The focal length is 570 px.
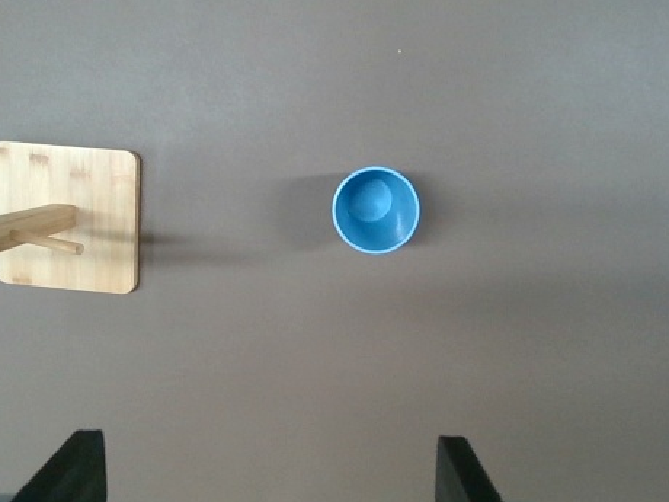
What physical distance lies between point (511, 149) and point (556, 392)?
0.923ft

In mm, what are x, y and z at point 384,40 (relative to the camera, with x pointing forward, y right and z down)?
(585, 51, -218)

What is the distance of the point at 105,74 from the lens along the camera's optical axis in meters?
0.590

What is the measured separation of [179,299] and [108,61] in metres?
0.268

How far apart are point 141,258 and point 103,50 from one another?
0.227m

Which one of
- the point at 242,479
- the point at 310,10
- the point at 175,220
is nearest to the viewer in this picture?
the point at 310,10

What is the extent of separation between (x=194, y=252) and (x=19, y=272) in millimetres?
201

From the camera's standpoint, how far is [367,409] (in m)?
0.659

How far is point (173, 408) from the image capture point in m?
0.659

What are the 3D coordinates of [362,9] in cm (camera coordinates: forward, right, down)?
(57.9, 2.8, -24.7)

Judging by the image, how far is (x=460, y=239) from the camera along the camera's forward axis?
2.043ft

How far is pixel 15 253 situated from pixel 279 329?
311mm

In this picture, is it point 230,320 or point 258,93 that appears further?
point 230,320

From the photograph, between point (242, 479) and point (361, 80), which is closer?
point (361, 80)

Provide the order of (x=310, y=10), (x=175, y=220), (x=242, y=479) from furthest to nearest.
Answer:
1. (x=242, y=479)
2. (x=175, y=220)
3. (x=310, y=10)

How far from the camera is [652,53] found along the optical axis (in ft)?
1.929

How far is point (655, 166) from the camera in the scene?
60.9 centimetres

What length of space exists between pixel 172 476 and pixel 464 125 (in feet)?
1.747

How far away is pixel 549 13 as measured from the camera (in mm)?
581

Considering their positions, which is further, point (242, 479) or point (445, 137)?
point (242, 479)

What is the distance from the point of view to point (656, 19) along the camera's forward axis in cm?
58.2

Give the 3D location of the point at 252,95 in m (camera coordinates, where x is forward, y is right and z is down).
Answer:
(0.595, -0.088, -0.165)

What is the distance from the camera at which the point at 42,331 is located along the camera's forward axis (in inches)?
25.28
